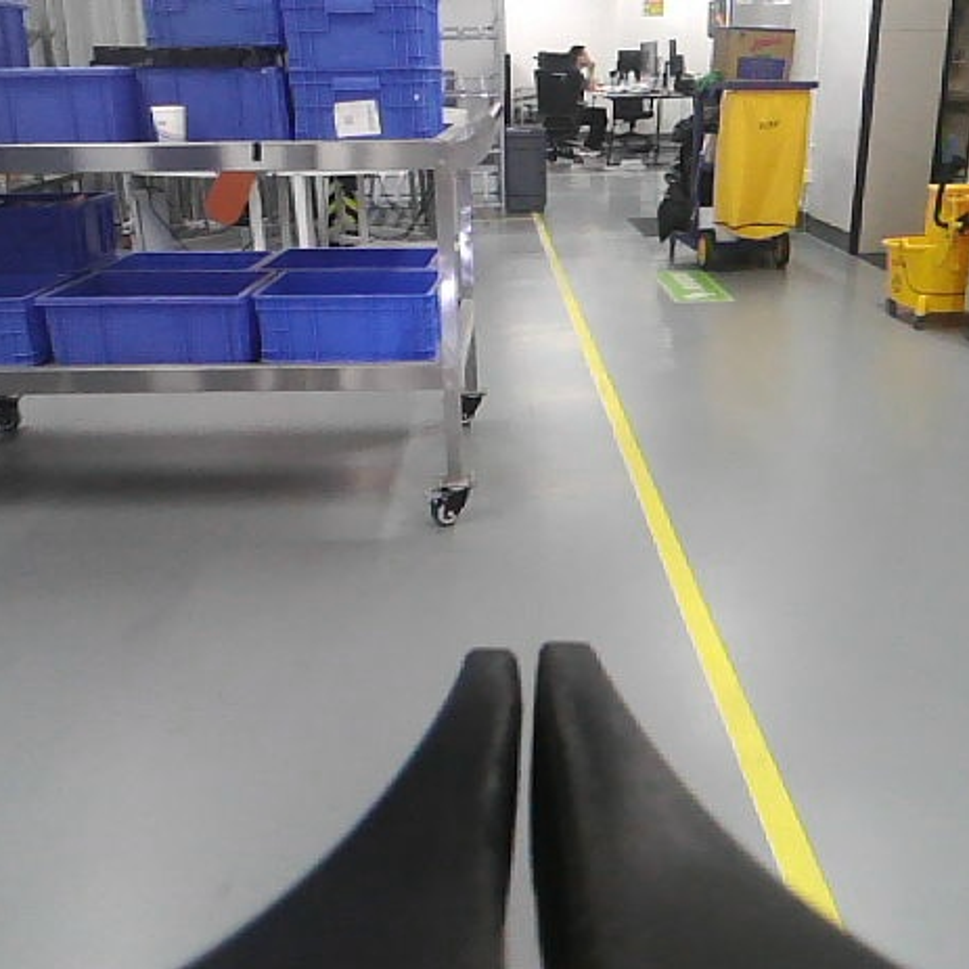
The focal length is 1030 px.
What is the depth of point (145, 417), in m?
3.167
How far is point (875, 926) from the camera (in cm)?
130.7
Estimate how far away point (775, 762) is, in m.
1.609
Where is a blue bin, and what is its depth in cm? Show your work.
Location: (354, 314)
Edges: (258, 316), (440, 316)
Apparent size = 440 - 258 = 182 px
Physical size ≈ 41.4 cm
Depth = focal length × physical size / apparent size = 1030 × 41.4 / 182 = 234.3 cm
